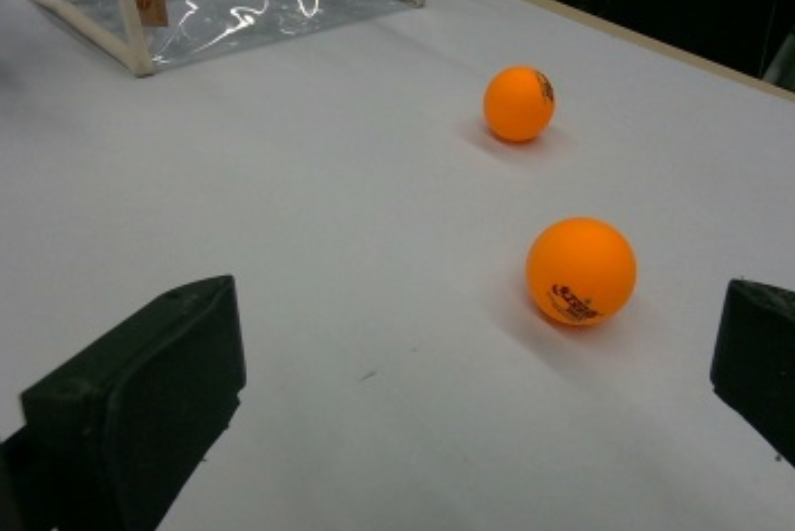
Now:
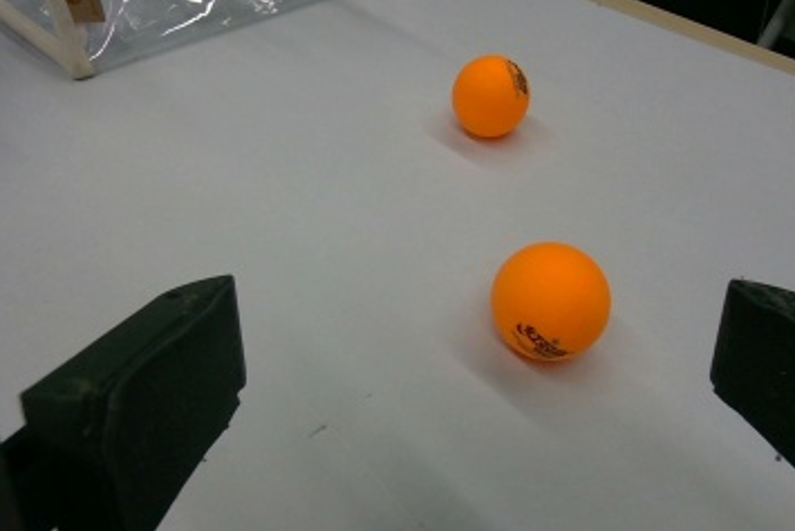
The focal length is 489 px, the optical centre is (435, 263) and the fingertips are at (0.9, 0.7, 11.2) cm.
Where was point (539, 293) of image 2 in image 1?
[573, 259]
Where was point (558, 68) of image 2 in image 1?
[578, 86]
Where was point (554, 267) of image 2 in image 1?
[586, 237]
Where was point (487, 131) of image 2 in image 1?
[515, 134]
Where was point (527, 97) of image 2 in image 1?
[552, 104]
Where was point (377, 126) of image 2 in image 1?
[413, 128]
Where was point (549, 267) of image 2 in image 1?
[582, 237]
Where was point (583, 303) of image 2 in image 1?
[612, 270]
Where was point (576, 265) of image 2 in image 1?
[606, 237]
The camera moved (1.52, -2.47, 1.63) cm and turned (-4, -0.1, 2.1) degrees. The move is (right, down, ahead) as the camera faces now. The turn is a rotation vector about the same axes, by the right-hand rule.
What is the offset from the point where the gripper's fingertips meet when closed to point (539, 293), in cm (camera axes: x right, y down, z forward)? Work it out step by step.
In image 1: (573, 259)
Lens distortion: small
Without the rotation = (573, 259) rotated by (4, 0.1, -2.1) degrees = (574, 220)
Parallax in y = 220 - 293 = -73 px
Pixels from centre = 220 - 263 = -43 px
Depth = (focal length * move down - pixels from centre * move ahead) / parallax = (489 * (-2.47) - (-43) * 1.63) / (-73) = (-1207.83 - (-70.09)) / (-73) = -1137.74 / (-73) = 15.6 cm
Right of the camera = (x - centre x) * depth / focal length = (539 - 435) * 15.6 / 489 = 3.3 cm
Down from the camera = (y - centre y) * depth / focal length = (293 - 263) * 15.6 / 489 = 1.0 cm
Offset = (right, down, depth) - fingertips = (3.3, 1.0, 15.6) - (0.9, 0.7, 11.2) = (2.4, 0.3, 4.4) cm
Between the fingers? no
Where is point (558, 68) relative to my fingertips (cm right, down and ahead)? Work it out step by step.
In image 1: (578, 86)
Lens distortion: small
Without the rotation = (578, 86) rotated by (4, 0.1, -2.1) degrees = (576, 41)
Parallax in y = 41 - 68 = -27 px
Pixels from centre = 41 - 263 = -222 px
Depth = (focal length * move down - pixels from centre * move ahead) / parallax = (489 * (-2.47) - (-222) * 1.63) / (-27) = (-1207.83 - (-361.86)) / (-27) = -845.97 / (-27) = 31.3 cm
Right of the camera = (x - centre x) * depth / focal length = (558 - 435) * 31.3 / 489 = 7.9 cm
Down from the camera = (y - centre y) * depth / focal length = (68 - 263) * 31.3 / 489 = -12.5 cm
Offset = (right, down, depth) - fingertips = (7.9, -12.5, 31.3) - (0.9, 0.7, 11.2) = (7.0, -13.2, 20.1) cm
Between the fingers? no
